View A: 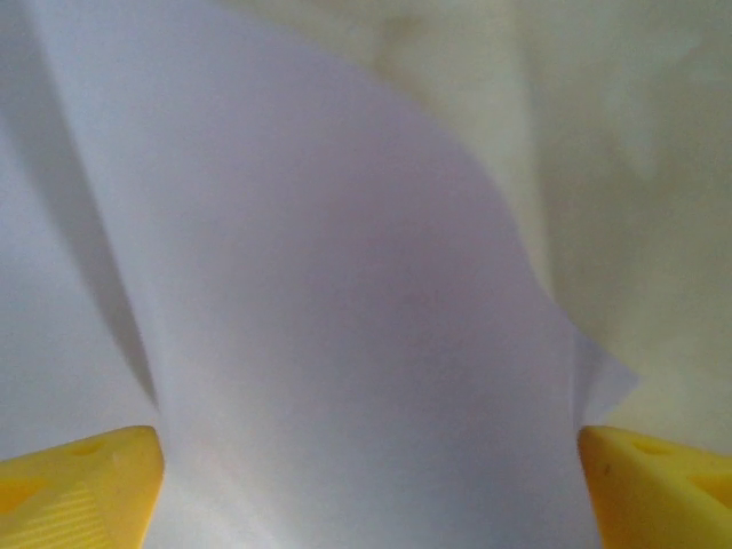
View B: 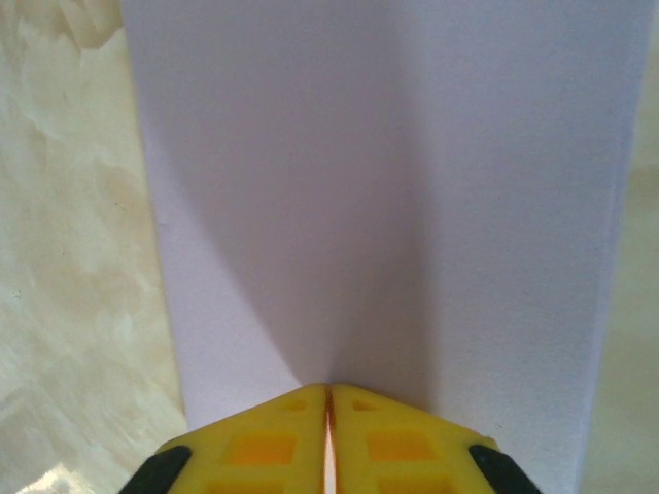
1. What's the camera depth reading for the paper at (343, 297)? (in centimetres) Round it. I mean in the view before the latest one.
approximately 9 centimeters
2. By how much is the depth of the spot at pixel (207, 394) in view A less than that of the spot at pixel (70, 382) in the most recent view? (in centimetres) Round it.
6 centimeters
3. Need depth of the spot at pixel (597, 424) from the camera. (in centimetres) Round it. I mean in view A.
approximately 9 centimeters
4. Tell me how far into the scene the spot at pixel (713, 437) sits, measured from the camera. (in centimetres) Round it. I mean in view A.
approximately 9 centimeters
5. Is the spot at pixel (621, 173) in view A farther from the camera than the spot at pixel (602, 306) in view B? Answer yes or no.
yes
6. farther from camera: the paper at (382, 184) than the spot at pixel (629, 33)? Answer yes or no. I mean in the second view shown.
yes
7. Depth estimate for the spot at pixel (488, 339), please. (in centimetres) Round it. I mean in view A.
approximately 9 centimeters
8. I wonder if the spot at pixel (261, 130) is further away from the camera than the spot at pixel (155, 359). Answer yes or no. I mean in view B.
no
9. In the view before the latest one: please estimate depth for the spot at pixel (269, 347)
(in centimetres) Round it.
approximately 10 centimeters
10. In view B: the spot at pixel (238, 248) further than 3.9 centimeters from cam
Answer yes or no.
yes
